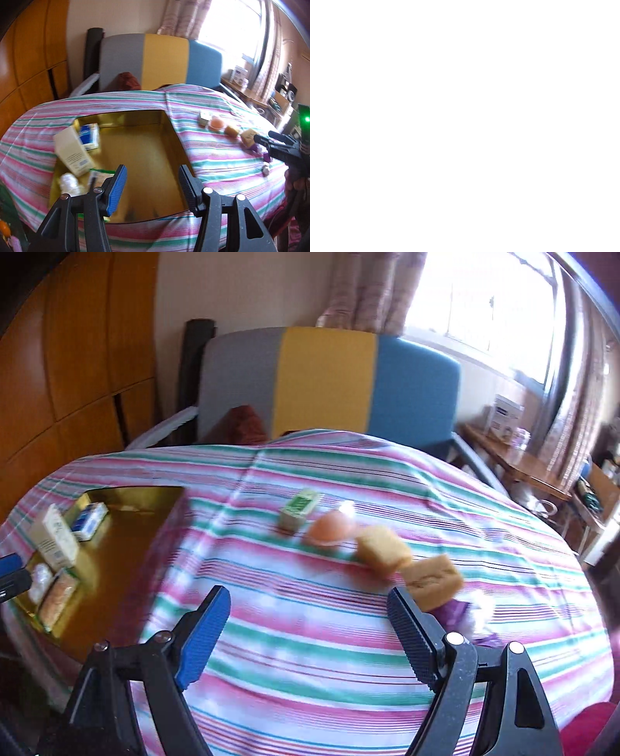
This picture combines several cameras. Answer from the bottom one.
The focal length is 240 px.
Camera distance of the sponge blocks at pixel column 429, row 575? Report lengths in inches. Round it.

9

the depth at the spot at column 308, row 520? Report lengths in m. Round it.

0.36

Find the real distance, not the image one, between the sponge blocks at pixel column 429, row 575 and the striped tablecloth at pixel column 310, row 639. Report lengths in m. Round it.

0.15

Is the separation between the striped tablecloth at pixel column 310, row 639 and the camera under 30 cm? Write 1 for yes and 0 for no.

1

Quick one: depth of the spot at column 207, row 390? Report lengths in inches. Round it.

35

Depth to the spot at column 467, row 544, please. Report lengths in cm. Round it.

35

